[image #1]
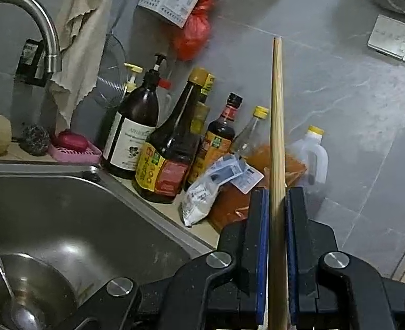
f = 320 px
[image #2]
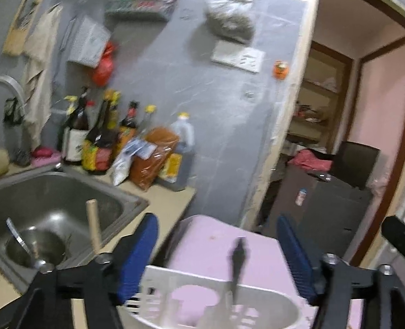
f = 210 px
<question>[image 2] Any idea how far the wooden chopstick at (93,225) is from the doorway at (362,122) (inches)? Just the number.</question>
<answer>75.5</answer>
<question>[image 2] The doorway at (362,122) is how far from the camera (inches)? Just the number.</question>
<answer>54.0</answer>
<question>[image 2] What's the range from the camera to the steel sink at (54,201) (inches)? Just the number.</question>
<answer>20.6</answer>
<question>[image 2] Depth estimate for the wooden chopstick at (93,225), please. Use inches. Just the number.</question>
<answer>5.7</answer>
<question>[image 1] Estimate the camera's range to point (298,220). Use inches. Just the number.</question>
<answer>3.8</answer>
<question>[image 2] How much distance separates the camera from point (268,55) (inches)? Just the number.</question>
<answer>25.5</answer>
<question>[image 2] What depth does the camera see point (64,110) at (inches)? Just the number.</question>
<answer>24.4</answer>
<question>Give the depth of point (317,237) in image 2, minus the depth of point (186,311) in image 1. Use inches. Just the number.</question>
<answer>40.7</answer>
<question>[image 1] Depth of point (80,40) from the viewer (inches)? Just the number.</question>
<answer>20.0</answer>
